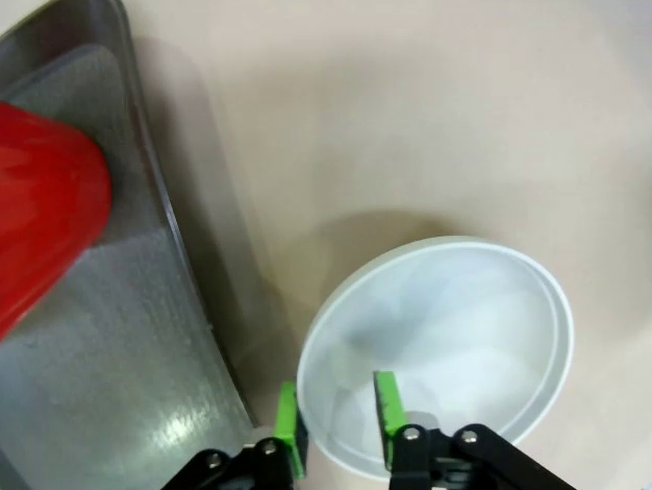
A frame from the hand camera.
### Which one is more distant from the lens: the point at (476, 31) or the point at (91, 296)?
The point at (91, 296)

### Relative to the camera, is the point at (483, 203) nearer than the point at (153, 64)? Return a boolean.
False

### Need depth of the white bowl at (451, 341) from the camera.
15.5cm

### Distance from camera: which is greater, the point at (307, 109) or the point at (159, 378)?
The point at (159, 378)

